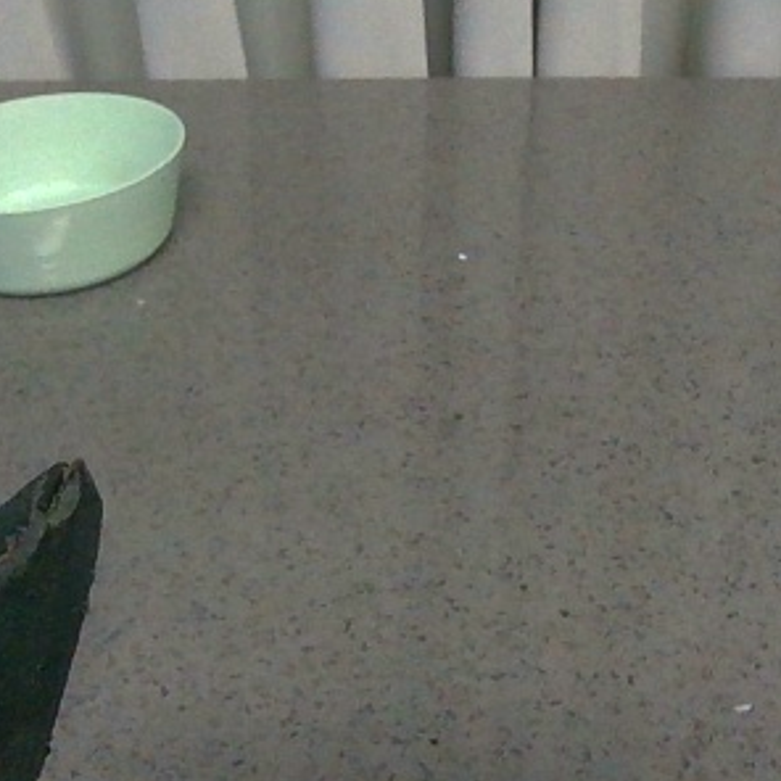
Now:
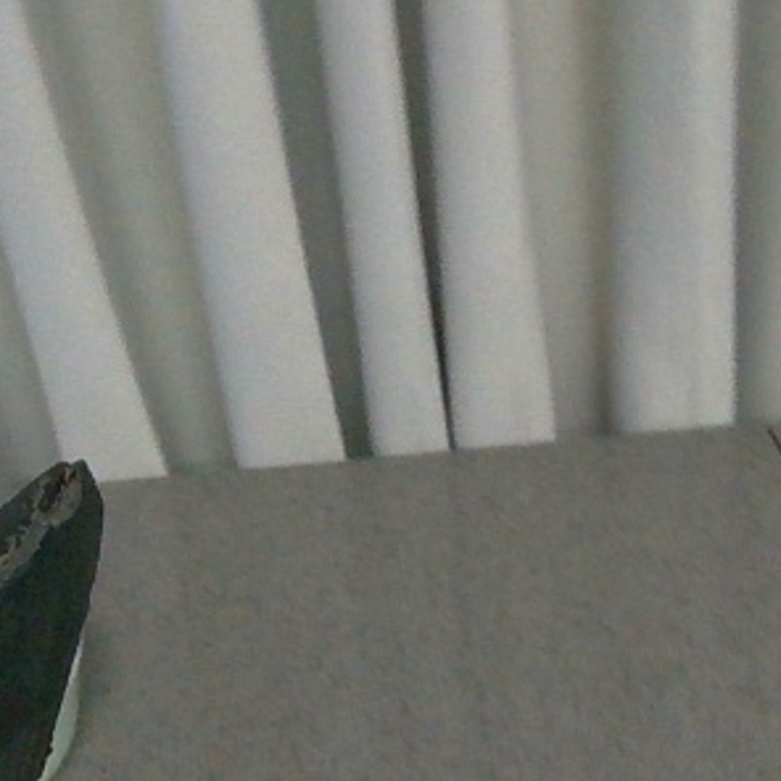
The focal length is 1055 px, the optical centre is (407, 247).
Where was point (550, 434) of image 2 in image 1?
[635, 68]
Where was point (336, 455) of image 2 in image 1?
[418, 70]
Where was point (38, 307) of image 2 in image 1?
out of view
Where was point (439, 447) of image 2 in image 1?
[522, 71]
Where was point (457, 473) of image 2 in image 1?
[543, 92]
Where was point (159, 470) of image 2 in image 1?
[241, 73]
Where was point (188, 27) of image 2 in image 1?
out of view
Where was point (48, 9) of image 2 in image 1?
out of view
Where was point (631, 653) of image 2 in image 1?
[722, 215]
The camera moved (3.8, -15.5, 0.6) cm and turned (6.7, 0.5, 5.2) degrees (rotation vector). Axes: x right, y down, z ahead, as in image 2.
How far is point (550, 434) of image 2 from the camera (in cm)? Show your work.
In image 1: (635, 68)
Lens distortion: small
Without the rotation = (635, 68) rotated by (-6.7, -0.5, -5.2) degrees = (611, 174)
Disparity in y = 174 - 434 = -260 px
Pixels from centre = 174 - 247 = -73 px
Depth = (focal length · move down - pixels from centre · move ahead) / disparity = (1055 · (-15.5) - (-73) · 0.6) / (-260) = (-16352.5 - (-43.8)) / (-260) = -16308.7 / (-260) = 62.7 cm
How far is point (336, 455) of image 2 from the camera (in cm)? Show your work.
In image 1: (418, 70)
Lens distortion: small
Without the rotation = (418, 70) rotated by (-6.7, -0.5, -5.2) degrees = (398, 195)
Disparity in y = 195 - 455 = -260 px
Pixels from centre = 195 - 247 = -52 px
Depth = (focal length · move down - pixels from centre · move ahead) / disparity = (1055 · (-15.5) - (-52) · 0.6) / (-260) = (-16352.5 - (-31.2)) / (-260) = -16321.3 / (-260) = 62.8 cm
